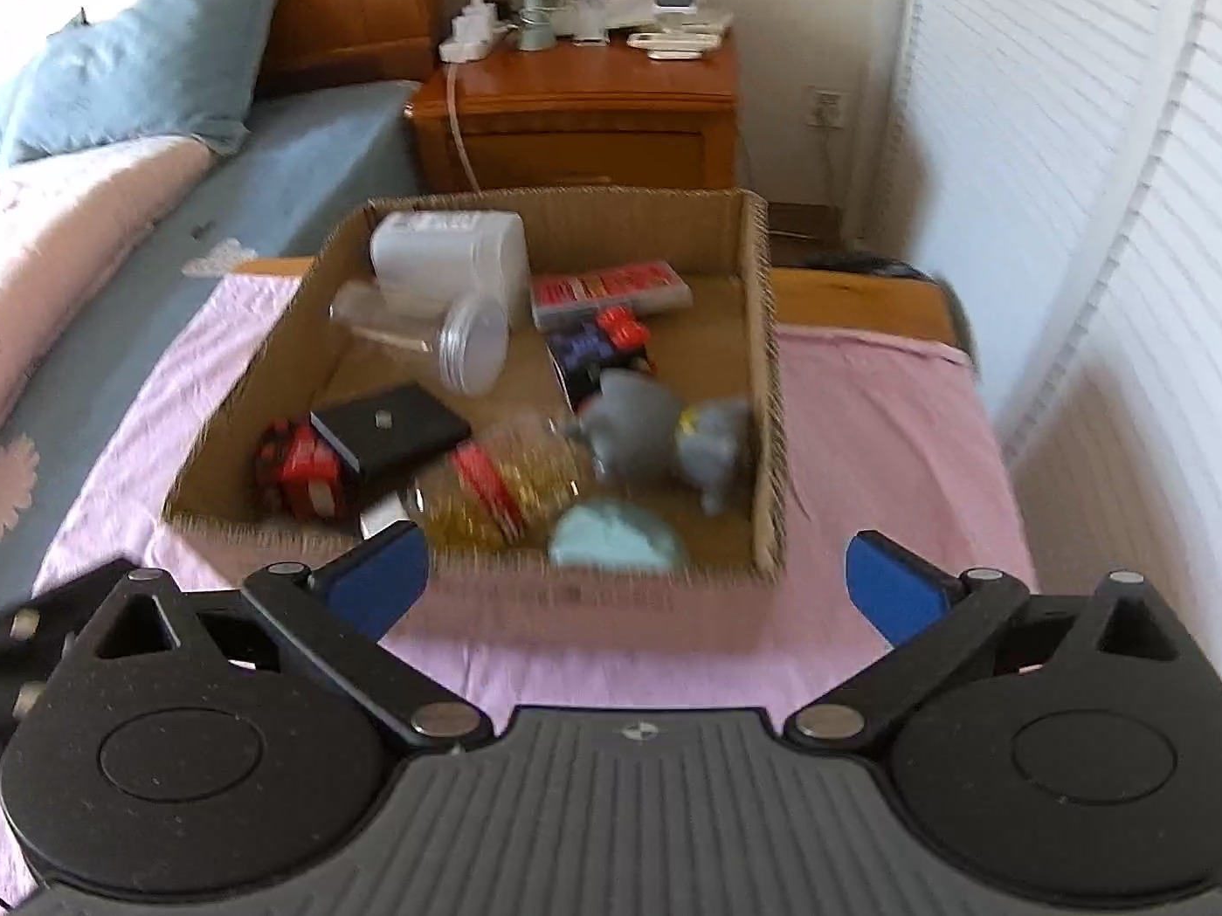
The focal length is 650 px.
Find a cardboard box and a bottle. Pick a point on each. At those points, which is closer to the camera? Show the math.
Cardboard box: at (716, 347), depth: about 35.8 cm
Bottle: at (503, 485), depth: about 25.2 cm
Compare the depths: 25.2 < 35.8
Closer to the camera: bottle
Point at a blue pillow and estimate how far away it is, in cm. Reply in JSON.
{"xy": [173, 67], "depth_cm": 72.8}
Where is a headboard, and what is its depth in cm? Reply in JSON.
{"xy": [343, 4], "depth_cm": 88.0}
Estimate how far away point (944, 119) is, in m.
0.885
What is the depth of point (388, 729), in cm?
5.5
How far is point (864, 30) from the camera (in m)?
1.058
